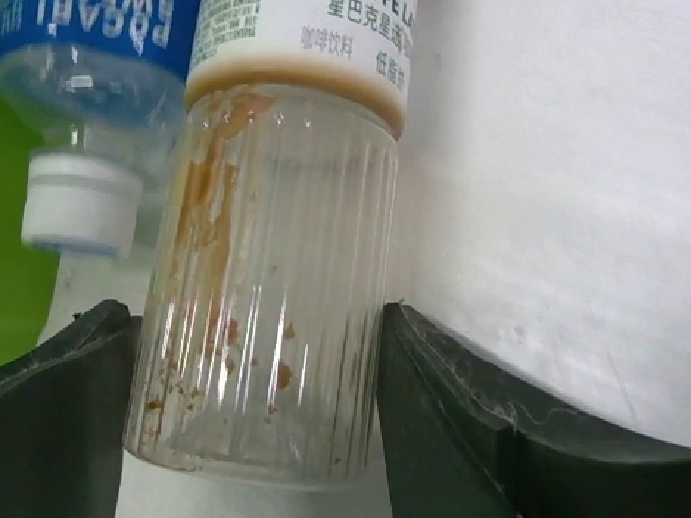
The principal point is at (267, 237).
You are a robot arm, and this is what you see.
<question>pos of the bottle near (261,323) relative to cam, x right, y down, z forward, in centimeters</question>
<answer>[-0.1, 1.5, 11.5]</answer>
